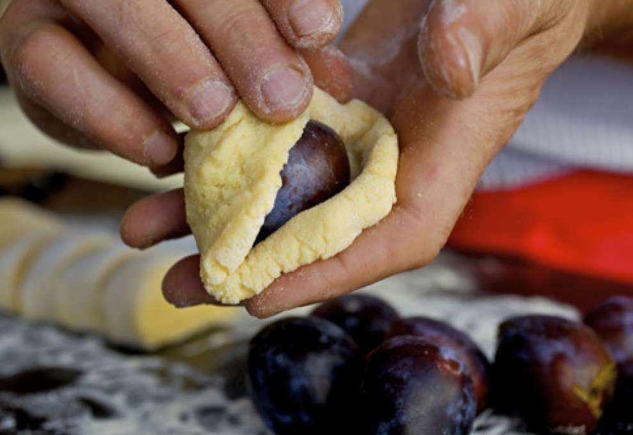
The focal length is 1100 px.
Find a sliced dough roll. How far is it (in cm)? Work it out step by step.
Pixel: (150, 306)
Opposite edges: (104, 291), (224, 324)
Size in pixels = sqrt((224 - 104)**2 + (324 - 291)**2) = 124 px
Physical size ~ 4.9 cm
Depth = focal length * physical size / size in pixels = 1100 * 4.9 / 124 = 43.5 cm
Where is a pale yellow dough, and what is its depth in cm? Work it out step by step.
Pixel: (256, 184)
Opposite edges: (196, 238), (394, 132)
Size in pixels = sqrt((394 - 196)**2 + (238 - 132)**2) = 225 px
Physical size ~ 6.1 cm
Depth = focal length * physical size / size in pixels = 1100 * 6.1 / 225 = 29.8 cm
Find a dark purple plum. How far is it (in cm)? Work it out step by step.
Pixel: (309, 176)
Opposite edges: (260, 240), (336, 132)
Size in pixels = sqrt((336 - 260)**2 + (240 - 132)**2) = 132 px
Physical size ~ 3.6 cm
Depth = focal length * physical size / size in pixels = 1100 * 3.6 / 132 = 30.0 cm
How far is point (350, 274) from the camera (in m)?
0.296
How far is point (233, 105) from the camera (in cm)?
30.0
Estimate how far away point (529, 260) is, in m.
0.502
